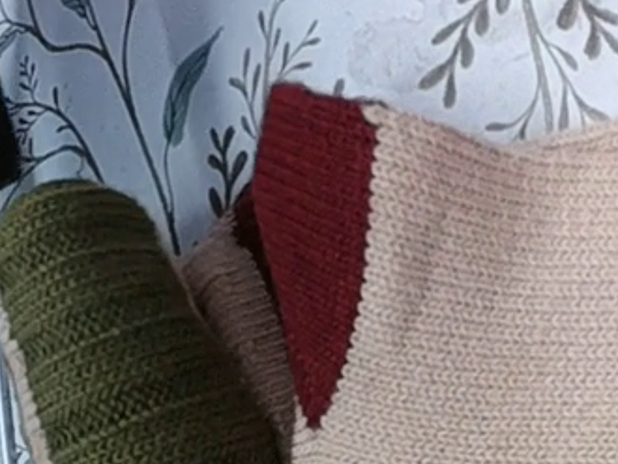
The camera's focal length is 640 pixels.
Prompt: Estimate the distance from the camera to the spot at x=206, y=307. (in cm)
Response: 10.1 cm.

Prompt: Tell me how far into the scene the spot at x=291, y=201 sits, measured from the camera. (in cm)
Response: 8.2 cm.

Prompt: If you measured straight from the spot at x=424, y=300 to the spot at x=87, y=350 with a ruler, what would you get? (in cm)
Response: 4.5 cm.

